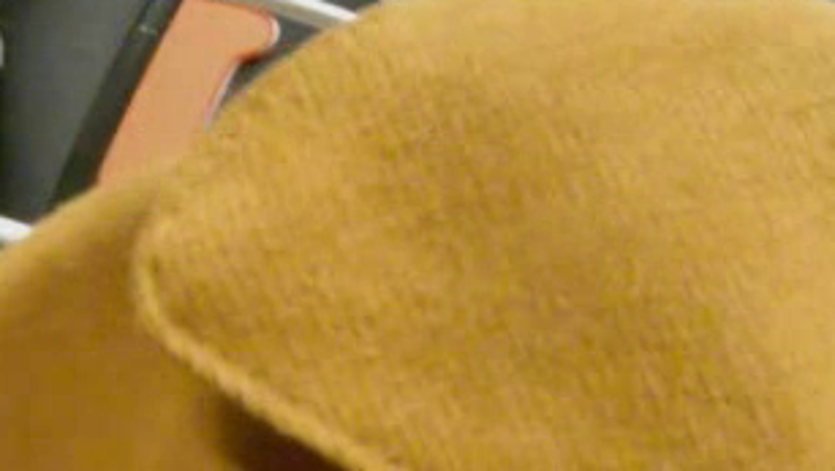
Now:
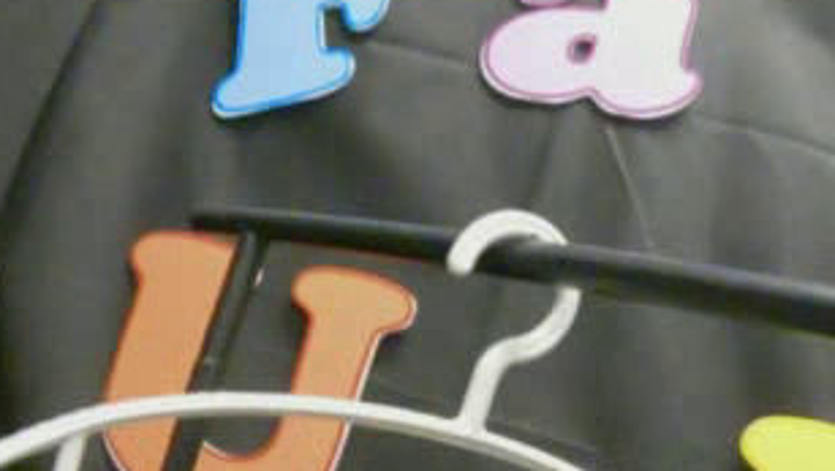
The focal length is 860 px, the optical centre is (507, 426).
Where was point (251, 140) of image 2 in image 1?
out of view
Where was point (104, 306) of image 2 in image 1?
[116, 66]
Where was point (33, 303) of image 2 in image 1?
[44, 68]
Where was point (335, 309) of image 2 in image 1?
hidden
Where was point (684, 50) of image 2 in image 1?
out of view
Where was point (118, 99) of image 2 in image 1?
out of view
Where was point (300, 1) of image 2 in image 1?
out of view
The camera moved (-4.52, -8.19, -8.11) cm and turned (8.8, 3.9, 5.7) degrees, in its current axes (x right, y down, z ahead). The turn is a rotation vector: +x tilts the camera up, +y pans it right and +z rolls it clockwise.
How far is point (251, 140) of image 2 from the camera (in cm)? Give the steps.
Match in image 1: out of view, so can't triangulate
Estimated depth ≈ 77.8 cm
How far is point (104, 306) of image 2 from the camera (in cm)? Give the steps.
Match in image 1: (116, 66)
Lens distortion: too large to triangulate
Estimated depth ≈ 76.4 cm
